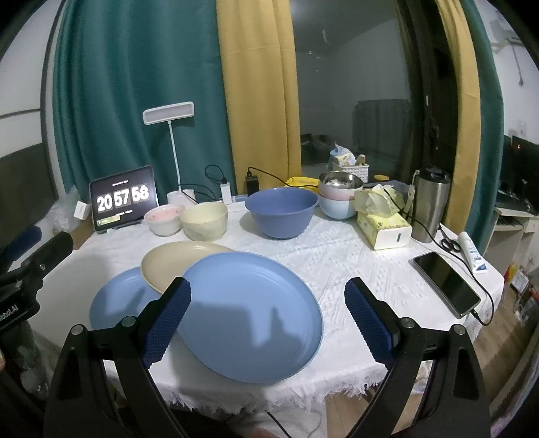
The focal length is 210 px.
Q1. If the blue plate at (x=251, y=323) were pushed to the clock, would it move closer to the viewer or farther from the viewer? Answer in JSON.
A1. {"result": "farther"}

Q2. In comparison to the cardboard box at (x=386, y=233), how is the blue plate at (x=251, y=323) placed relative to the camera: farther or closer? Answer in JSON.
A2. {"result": "closer"}

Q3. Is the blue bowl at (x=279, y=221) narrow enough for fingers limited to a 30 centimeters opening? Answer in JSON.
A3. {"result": true}

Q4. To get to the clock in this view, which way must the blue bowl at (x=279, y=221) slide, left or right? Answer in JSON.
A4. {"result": "left"}

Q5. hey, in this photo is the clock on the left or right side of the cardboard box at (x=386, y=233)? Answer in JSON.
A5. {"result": "left"}

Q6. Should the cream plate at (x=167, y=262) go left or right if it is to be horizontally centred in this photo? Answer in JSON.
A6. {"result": "right"}

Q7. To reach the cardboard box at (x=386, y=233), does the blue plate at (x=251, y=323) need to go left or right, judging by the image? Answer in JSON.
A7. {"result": "right"}

